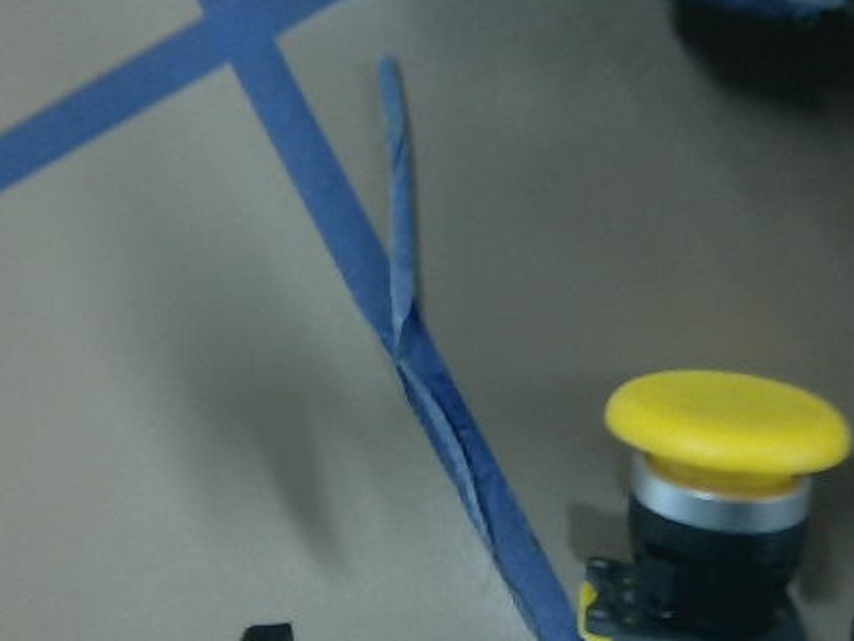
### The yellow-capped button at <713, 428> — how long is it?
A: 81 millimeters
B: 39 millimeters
B

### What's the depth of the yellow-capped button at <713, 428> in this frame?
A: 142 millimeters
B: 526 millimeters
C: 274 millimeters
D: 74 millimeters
A

